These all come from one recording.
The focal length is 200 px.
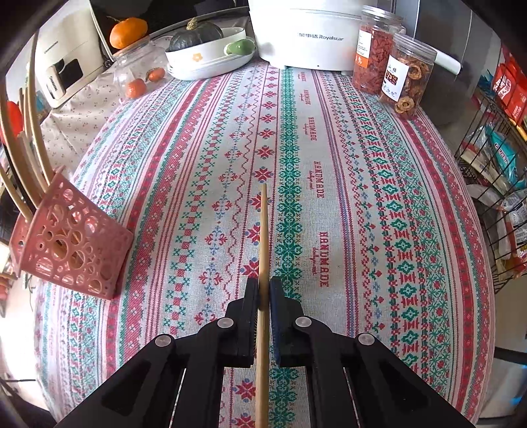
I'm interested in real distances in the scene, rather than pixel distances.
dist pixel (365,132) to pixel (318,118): 2.2 inches.
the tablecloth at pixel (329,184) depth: 6.5 inches.
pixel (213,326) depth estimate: 2.9 inches.
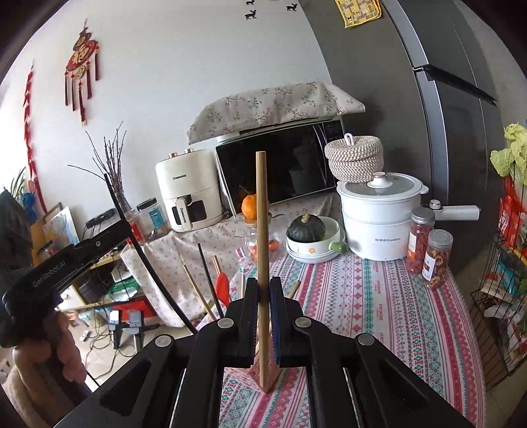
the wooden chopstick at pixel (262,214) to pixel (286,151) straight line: 23.2 inches.
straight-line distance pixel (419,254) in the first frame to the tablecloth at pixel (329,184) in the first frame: 3.8 inches.
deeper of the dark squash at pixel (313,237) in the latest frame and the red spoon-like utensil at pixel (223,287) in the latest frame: The dark squash.
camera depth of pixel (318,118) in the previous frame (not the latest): 7.9 inches.
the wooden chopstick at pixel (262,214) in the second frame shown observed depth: 4.4 inches.
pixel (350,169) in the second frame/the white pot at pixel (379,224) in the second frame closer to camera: The white pot at pixel (379,224) in the second frame.
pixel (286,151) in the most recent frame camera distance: 25.1 inches.
